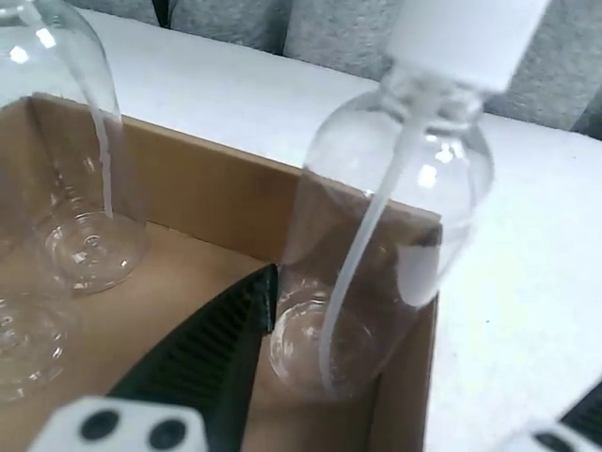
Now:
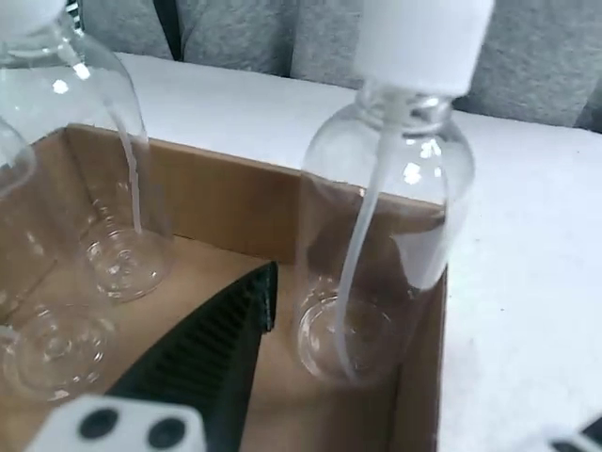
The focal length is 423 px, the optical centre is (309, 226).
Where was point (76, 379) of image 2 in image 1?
[33, 376]
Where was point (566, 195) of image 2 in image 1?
[560, 203]
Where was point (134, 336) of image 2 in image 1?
[99, 331]
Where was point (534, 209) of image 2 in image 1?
[528, 216]
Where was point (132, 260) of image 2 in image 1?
[100, 247]
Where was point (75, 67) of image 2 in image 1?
[38, 33]
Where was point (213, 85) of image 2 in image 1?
[201, 57]
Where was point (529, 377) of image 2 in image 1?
[514, 395]
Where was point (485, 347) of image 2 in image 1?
[471, 361]
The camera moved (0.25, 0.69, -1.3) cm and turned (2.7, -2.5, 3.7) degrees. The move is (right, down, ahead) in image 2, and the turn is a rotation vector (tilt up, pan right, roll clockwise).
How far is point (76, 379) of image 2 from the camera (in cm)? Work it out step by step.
Match in image 1: (33, 376)
Lens distortion: small
Without the rotation = (33, 376) rotated by (-2.7, 2.5, -3.7) degrees = (64, 411)
Shift in y = 411 - 379 = 32 px
Pixels from centre = 411 - 226 = 185 px
Depth = (focal length * move down - pixels from centre * move ahead) / shift = (423 * 0.69 - 185 * (-1.3)) / 32 = (291.87 - (-240.5)) / 32 = 532.37 / 32 = 16.6 cm
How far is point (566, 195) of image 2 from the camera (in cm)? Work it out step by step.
Match in image 1: (560, 203)
Lens distortion: small
Without the rotation = (560, 203) rotated by (-2.7, 2.5, -3.7) degrees = (584, 205)
Shift in x = 584 - 566 = 18 px
Pixels from centre = 584 - 309 = 275 px
Depth = (focal length * move right - pixels from centre * move ahead) / shift = (423 * 0.25 - 275 * (-1.3)) / 18 = (105.75 - (-357.5)) / 18 = 463.25 / 18 = 25.7 cm
